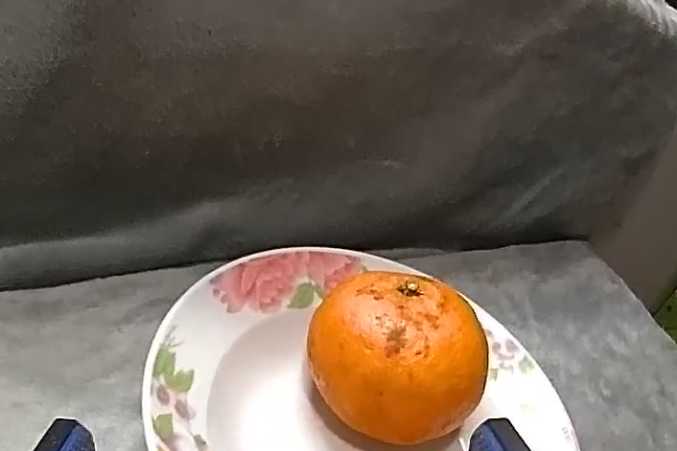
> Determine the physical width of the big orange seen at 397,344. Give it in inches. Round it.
around 3 in
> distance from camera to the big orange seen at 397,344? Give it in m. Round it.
around 0.20 m
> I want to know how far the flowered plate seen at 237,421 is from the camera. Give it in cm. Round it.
around 21 cm
